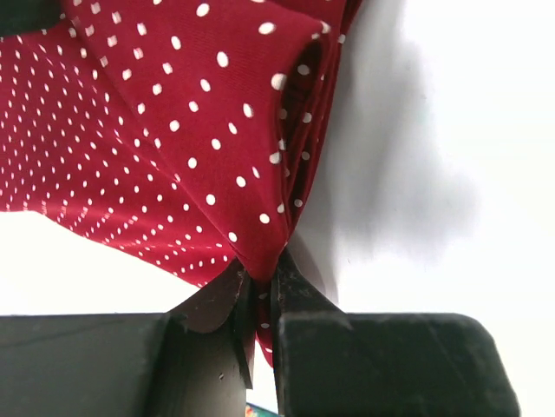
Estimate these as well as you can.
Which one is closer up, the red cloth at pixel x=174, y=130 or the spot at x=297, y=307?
spot at x=297, y=307
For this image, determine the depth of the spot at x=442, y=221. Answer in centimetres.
12.9
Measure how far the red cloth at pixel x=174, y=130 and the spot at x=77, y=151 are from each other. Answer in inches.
4.0
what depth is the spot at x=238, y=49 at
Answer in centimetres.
10.9
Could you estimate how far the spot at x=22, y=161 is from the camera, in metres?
0.226
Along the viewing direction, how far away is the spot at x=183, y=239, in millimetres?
184
